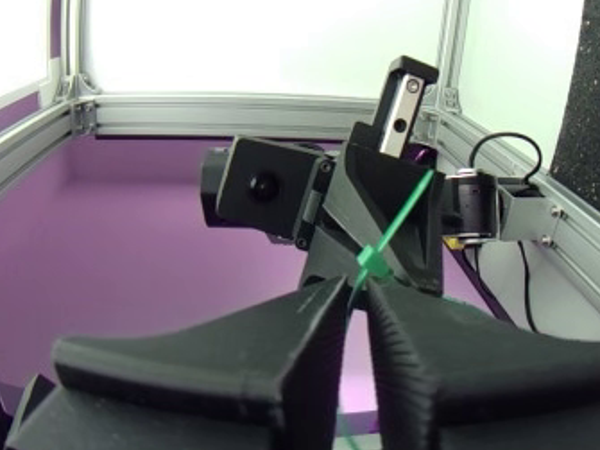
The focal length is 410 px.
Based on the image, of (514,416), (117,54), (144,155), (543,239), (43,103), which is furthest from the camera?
(144,155)

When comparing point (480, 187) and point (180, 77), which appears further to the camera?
point (180, 77)

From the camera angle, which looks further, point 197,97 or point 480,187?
point 197,97

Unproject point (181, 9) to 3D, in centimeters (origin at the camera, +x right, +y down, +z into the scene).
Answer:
(-23.5, -38.9, 66.3)

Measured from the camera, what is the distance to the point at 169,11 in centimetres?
66.3

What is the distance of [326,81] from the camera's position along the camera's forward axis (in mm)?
747

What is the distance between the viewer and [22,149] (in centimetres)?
52.9

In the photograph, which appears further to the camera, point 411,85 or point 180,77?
point 180,77

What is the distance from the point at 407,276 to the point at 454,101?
71.1 centimetres

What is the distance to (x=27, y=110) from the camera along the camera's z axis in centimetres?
59.7

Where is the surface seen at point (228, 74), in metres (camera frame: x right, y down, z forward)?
(-0.143, -0.281, 0.730)

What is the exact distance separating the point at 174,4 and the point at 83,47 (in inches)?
8.28

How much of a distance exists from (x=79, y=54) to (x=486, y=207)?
2.514 ft

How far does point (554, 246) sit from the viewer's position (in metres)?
0.407

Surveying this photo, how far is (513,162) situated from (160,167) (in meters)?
2.768

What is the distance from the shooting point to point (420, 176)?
0.175 metres

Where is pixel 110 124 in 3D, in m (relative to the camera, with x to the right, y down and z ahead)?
(-0.378, -0.183, 0.721)

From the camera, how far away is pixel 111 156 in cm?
284.4

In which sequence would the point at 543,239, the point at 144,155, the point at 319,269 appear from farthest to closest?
the point at 144,155
the point at 543,239
the point at 319,269

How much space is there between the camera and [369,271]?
0.115 m

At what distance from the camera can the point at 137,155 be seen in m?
2.851

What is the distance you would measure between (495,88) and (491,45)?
0.079 metres

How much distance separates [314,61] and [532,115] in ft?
1.371
